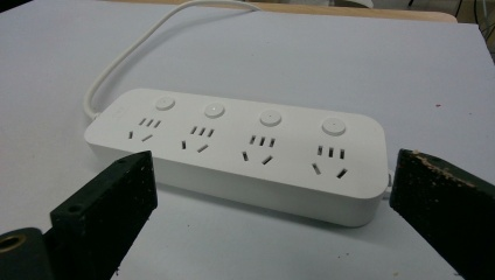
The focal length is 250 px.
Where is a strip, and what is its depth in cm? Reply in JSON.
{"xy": [239, 149], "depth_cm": 15.7}
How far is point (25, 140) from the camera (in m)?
0.221
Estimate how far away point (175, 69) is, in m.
0.282
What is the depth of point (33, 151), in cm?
21.1
